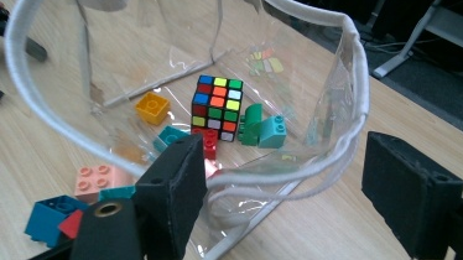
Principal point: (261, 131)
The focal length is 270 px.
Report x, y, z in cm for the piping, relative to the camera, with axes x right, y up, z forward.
(6.1, 4.4, 17.4)
